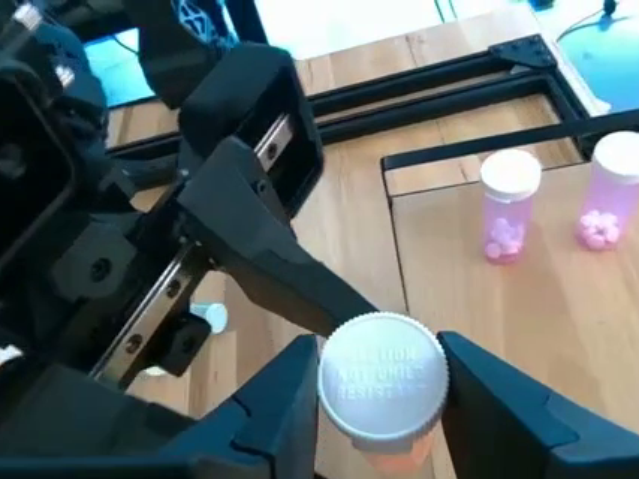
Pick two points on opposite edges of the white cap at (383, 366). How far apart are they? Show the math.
True size ≈ 2.7 cm
Endpoints: (383, 313), (383, 452)
Size in the image = 452 − 313 = 139 px
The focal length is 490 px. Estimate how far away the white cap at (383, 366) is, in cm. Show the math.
Depth = focal length × true size / size in the image = 490 × 2.7 / 139 = 9.5 cm
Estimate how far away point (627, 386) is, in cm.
21.5
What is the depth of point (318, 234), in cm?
49.6
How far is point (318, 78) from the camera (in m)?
0.63
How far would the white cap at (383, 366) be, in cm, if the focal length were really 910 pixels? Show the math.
Depth = focal length × true size / size in the image = 910 × 2.7 / 139 = 17.7 cm
